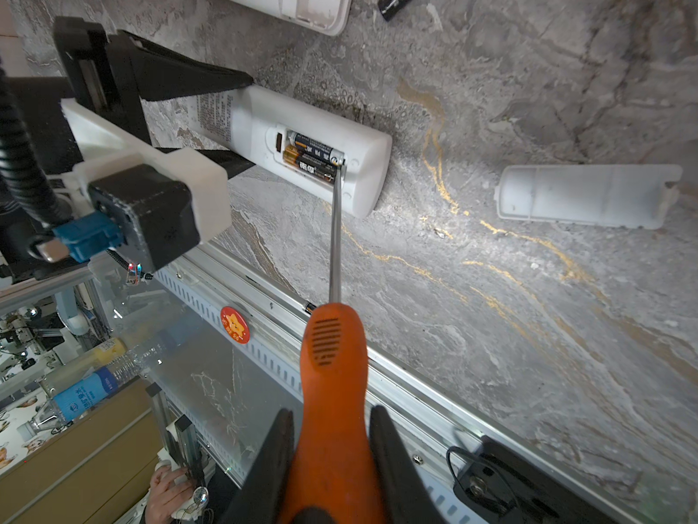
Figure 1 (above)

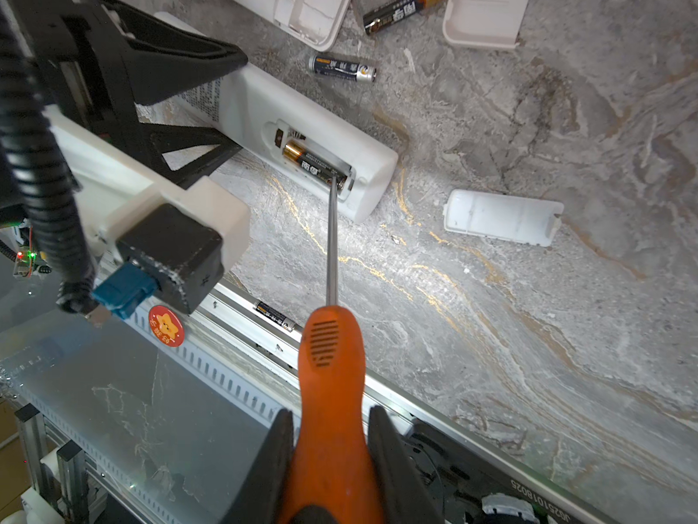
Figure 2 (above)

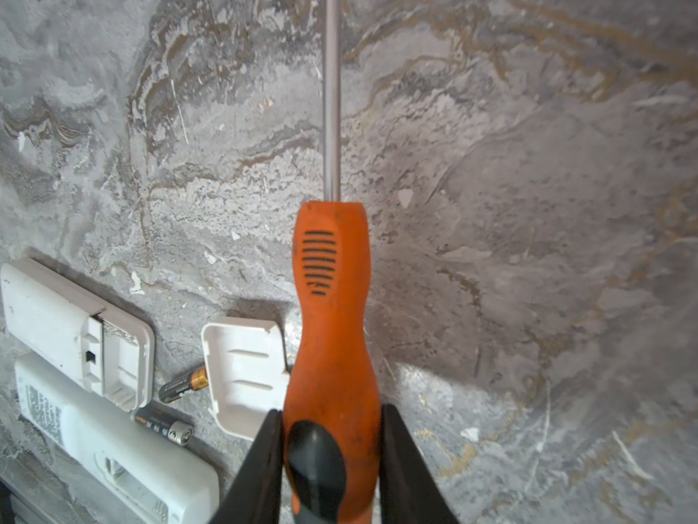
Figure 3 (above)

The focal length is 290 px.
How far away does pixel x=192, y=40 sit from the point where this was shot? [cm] 11.7 centimetres
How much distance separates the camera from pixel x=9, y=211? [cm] 18.7 centimetres
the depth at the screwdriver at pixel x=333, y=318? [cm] 7.9 centimetres
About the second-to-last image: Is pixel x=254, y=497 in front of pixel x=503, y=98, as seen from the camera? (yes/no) yes
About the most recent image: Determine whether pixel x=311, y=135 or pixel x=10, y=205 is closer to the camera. pixel x=311, y=135
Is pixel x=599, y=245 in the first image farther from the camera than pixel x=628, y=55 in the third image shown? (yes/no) yes
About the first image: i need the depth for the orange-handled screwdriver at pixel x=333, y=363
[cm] 8.7 centimetres
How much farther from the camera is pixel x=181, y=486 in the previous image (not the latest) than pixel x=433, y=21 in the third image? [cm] 34.0 centimetres
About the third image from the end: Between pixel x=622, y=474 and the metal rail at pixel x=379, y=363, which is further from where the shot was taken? the metal rail at pixel x=379, y=363
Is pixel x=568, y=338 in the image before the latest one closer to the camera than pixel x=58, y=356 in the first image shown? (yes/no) yes
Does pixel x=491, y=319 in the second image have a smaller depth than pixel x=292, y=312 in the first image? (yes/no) yes
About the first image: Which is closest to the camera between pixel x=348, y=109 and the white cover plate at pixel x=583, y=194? the white cover plate at pixel x=583, y=194
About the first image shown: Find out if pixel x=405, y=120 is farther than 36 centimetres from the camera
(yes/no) no
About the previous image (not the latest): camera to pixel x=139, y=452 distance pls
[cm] 44.3 centimetres
